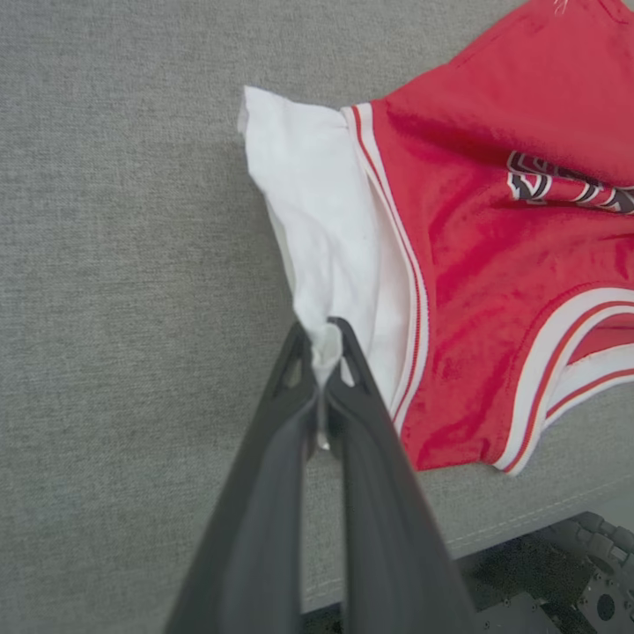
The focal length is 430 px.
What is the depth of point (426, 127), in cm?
20.5
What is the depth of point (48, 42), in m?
0.18
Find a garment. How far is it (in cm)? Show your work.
Position in the image: (527, 221)
Edge pixels: (485, 33), (603, 390)
Span in pixels = sqrt((603 - 485)^2 + (390 - 33)^2) = 376 px
True span: about 21.6 cm
Distance = focal length * true span / span in pixels = 430 * 21.6 / 376 = 24.7 cm
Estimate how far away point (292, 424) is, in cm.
7.4
